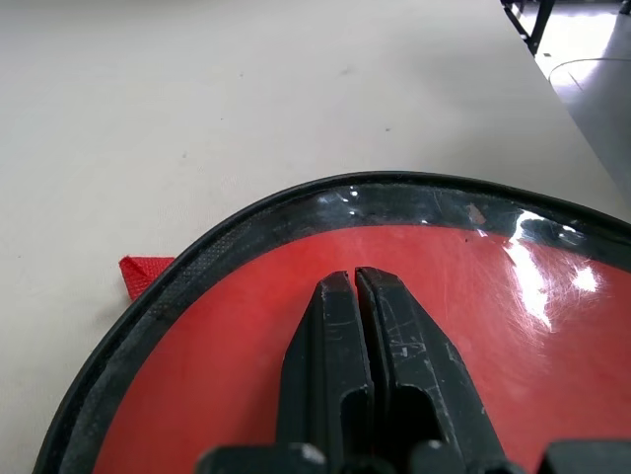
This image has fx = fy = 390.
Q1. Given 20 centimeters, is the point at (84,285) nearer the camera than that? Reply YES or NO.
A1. YES

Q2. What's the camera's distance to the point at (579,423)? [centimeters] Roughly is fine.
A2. 9 centimeters

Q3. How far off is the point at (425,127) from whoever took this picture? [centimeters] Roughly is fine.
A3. 19 centimeters

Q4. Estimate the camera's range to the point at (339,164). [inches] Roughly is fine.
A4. 7 inches

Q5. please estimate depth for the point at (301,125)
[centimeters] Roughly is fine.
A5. 20 centimeters

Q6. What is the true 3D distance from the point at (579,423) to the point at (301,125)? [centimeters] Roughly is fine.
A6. 16 centimeters

